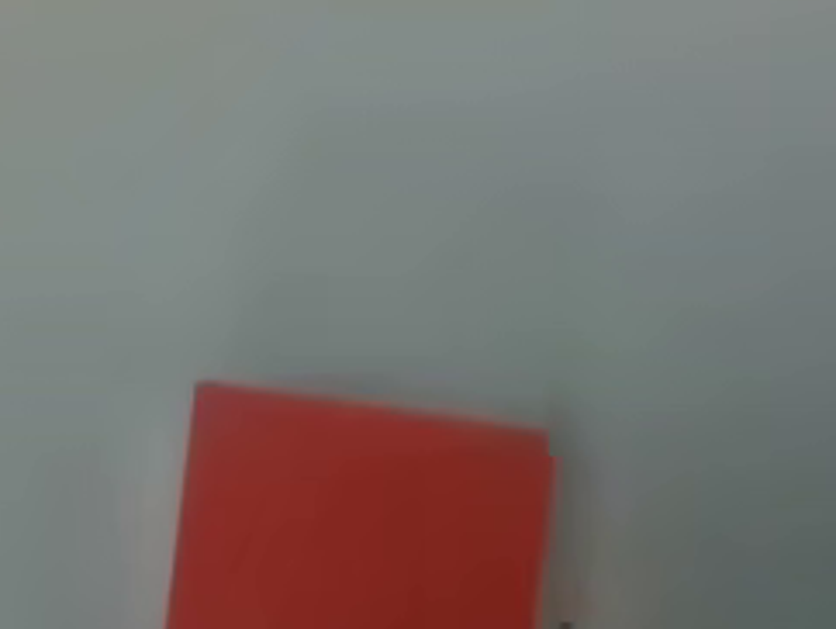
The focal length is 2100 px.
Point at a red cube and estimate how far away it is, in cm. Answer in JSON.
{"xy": [354, 544], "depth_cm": 22.7}
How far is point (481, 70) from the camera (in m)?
0.275
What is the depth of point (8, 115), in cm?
26.9
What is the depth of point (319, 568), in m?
0.226
